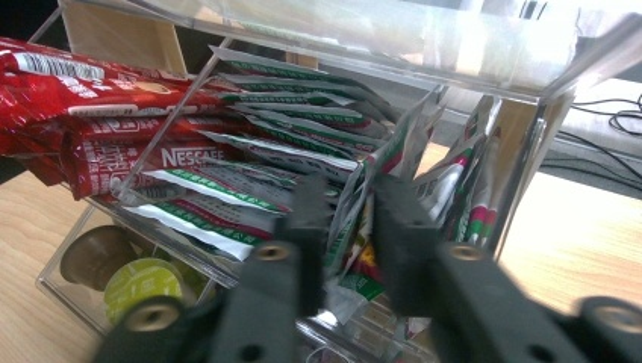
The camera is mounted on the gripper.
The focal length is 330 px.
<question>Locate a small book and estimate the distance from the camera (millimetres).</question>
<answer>Not in frame.</answer>
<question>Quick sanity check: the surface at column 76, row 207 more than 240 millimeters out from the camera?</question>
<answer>Yes.</answer>
